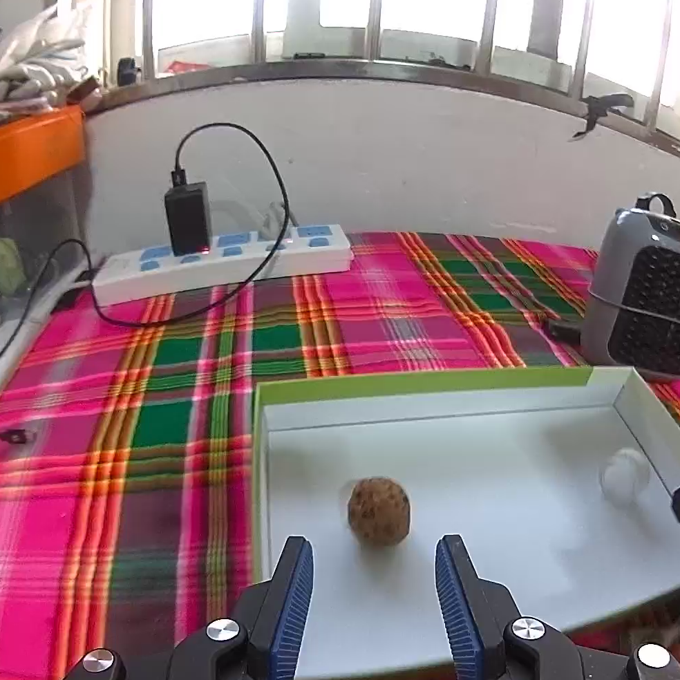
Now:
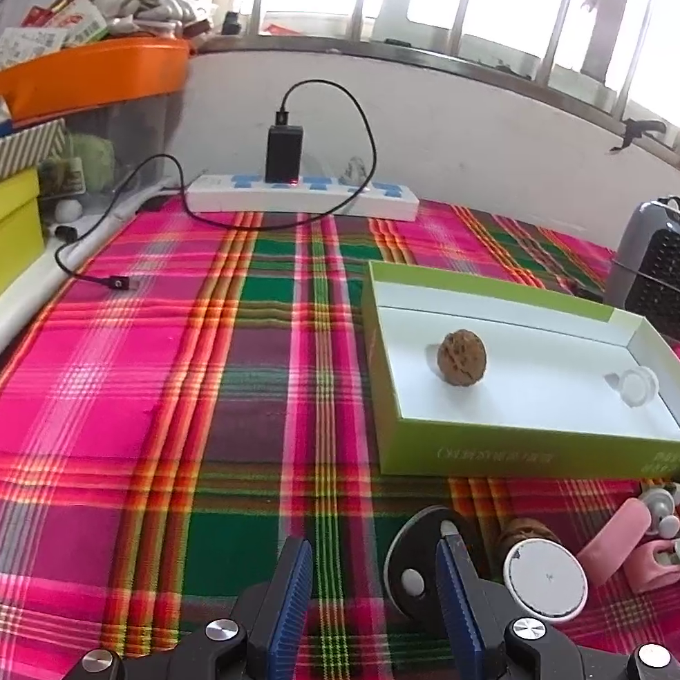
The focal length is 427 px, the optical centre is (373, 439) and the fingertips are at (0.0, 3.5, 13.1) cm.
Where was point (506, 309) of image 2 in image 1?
[447, 401]
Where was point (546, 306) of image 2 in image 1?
[501, 386]
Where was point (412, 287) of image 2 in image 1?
[315, 404]
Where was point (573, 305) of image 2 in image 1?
[538, 373]
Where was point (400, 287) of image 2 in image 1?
[299, 407]
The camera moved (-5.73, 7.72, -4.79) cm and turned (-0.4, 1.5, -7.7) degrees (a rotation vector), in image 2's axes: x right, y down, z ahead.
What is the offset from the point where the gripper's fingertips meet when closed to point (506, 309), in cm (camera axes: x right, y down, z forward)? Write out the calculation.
Same point in image 1: (447, 401)
Lens distortion: too large to triangulate
Depth ≈ 28.9 cm
Right of the camera ≈ 9.7 cm
Down from the camera ≈ -9.4 cm
Offset = (right, down, depth) - fingertips = (9.7, -9.4, 28.9) - (0.0, 3.5, 13.1) = (9.7, -12.9, 15.8) cm
Between the fingers? no
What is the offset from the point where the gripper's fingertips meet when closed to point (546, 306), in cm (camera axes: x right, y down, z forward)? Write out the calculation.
Same point in image 1: (501, 386)
Lens distortion: too large to triangulate
Depth ≈ 28.7 cm
Right of the camera ≈ 12.9 cm
Down from the camera ≈ -9.9 cm
Offset = (right, down, depth) - fingertips = (12.9, -9.9, 28.7) - (0.0, 3.5, 13.1) = (12.9, -13.4, 15.6) cm
Between the fingers? no
